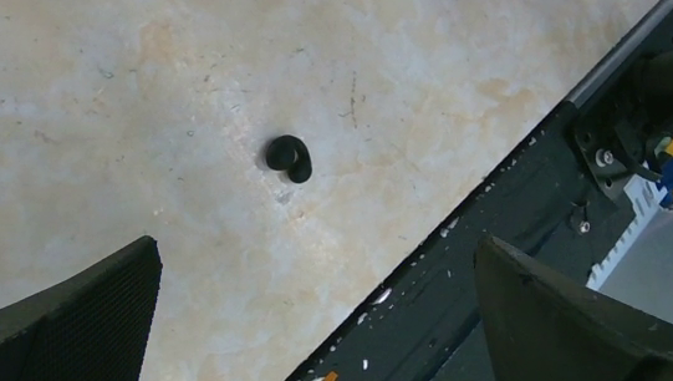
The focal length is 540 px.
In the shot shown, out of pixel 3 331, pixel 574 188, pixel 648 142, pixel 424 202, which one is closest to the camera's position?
pixel 3 331

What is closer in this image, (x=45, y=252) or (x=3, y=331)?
(x=3, y=331)

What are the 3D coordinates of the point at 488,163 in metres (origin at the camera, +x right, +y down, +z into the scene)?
(0.100, -0.018, 0.360)

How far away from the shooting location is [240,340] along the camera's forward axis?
275 millimetres

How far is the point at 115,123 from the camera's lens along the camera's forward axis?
24.3 cm

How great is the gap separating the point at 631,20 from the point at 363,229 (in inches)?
11.84

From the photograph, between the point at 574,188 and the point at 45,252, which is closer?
the point at 45,252

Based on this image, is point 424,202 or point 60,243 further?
point 424,202

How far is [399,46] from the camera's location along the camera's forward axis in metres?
0.32

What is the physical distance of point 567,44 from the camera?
399mm

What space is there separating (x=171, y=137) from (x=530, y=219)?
249mm

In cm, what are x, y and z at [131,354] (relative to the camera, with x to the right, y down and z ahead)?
(-4.8, 3.8, 12.4)

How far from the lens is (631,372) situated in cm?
7.8

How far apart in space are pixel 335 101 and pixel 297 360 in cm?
14.3

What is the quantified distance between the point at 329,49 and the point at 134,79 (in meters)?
0.11

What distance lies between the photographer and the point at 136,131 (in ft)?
0.81

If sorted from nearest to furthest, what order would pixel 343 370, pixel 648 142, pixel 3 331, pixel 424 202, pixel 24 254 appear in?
pixel 3 331
pixel 24 254
pixel 343 370
pixel 424 202
pixel 648 142

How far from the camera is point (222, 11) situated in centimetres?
26.7

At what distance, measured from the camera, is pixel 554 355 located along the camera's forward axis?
0.333ft

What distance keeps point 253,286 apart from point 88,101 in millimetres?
120

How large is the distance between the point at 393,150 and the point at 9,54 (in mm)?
203

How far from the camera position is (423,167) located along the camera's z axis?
33.3cm

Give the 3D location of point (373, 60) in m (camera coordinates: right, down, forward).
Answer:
(0.021, -0.076, 0.314)
